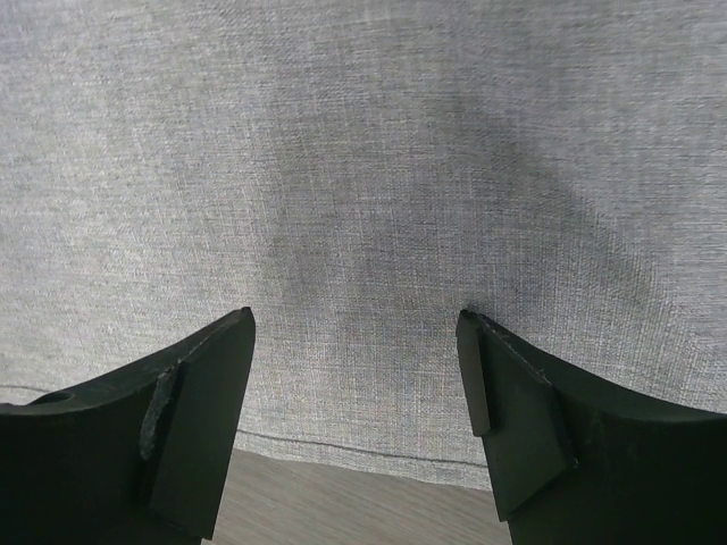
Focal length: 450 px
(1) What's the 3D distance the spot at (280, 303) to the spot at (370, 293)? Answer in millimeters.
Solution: 35mm
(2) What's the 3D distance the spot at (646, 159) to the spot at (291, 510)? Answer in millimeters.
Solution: 199mm
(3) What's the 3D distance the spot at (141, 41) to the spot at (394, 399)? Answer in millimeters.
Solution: 150mm
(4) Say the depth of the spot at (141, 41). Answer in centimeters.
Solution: 14.1cm
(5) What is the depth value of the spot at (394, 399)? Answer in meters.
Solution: 0.169m
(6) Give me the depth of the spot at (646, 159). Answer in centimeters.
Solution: 12.1cm
